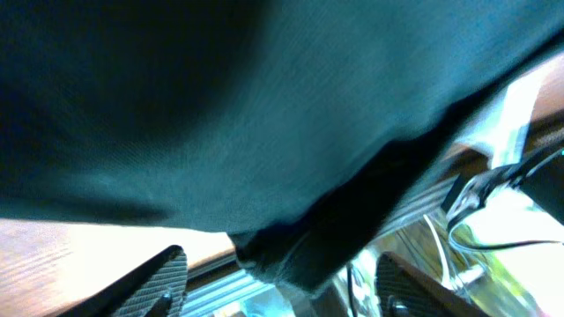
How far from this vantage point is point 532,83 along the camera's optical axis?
21.6 centimetres

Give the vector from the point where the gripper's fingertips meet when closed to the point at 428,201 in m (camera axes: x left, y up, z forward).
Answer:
(-0.141, -0.006, 0.178)

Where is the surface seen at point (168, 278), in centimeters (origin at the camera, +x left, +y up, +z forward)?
(3.2, -3.4, 8.1)

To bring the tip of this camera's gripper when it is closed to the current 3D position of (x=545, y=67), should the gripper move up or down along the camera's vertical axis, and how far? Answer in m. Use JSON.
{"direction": "up", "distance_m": 0.101}

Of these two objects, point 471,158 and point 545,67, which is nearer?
point 545,67

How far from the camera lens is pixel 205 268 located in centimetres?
22.4

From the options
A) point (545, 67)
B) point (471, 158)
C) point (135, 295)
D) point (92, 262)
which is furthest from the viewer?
point (471, 158)

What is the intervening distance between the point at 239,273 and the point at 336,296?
0.269ft

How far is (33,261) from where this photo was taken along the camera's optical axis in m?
0.154

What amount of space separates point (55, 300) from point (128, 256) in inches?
2.34

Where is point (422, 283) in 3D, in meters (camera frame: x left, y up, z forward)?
(-0.033, -0.030, 0.068)

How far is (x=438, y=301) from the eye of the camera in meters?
0.060

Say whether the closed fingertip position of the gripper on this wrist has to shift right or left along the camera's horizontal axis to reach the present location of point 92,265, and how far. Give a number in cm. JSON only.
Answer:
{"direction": "left", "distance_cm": 11.7}

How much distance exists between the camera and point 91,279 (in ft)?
0.608

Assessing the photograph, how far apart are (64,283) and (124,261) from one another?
0.119 ft

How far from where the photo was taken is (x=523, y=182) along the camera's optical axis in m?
0.265

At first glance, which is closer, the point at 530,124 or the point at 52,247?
the point at 52,247

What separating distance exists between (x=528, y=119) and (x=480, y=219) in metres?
0.105

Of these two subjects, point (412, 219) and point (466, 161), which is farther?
point (412, 219)

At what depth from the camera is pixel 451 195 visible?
10.68 inches

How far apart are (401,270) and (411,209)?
0.218m

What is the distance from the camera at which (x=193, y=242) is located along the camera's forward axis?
19.8 cm

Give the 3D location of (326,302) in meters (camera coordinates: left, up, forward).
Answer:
(-0.036, -0.116, 0.232)

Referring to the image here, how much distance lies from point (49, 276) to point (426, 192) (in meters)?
0.290

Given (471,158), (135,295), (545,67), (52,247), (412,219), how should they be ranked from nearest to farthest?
(135,295) → (52,247) → (545,67) → (471,158) → (412,219)

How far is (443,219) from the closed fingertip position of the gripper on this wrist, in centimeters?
25.4

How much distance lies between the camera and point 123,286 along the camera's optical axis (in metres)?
0.065
